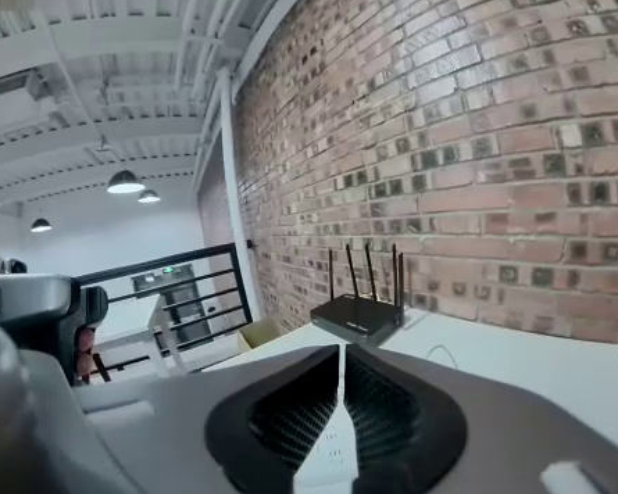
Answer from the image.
> Range to the router @ 357,311?
22.9 inches
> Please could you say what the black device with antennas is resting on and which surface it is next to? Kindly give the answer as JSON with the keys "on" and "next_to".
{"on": "white tabletop", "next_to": "brick wall"}
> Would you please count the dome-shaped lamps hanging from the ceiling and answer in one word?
Three
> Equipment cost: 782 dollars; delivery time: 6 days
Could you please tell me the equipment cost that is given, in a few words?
782 dollars
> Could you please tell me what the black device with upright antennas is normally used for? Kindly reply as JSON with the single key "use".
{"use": "providing a wireless internet connection"}
